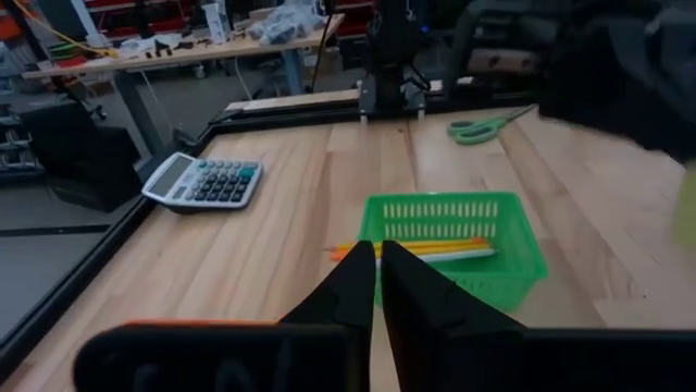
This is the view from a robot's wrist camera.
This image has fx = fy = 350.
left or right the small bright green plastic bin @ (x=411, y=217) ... Right
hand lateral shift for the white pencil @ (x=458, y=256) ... Right: 91 mm
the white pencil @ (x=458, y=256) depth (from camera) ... 333 mm
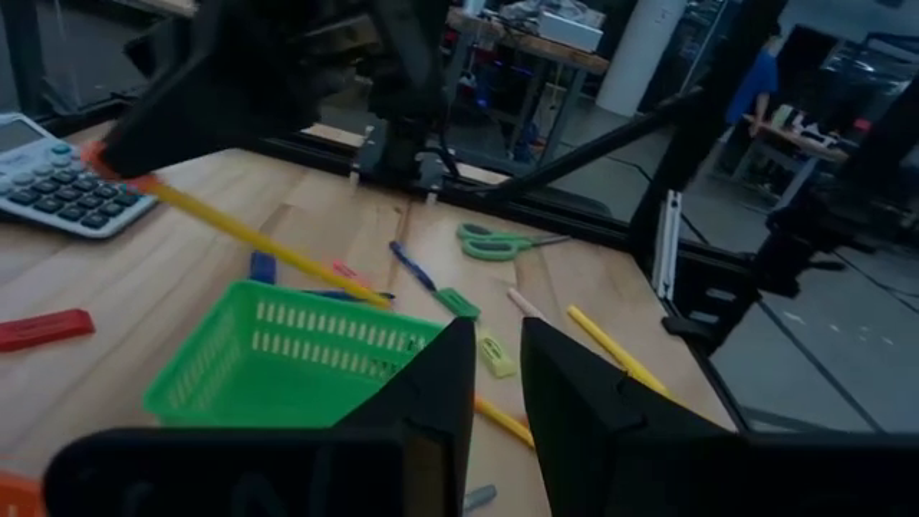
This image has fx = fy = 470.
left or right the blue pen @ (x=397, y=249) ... Left
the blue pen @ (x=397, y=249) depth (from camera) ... 497 mm
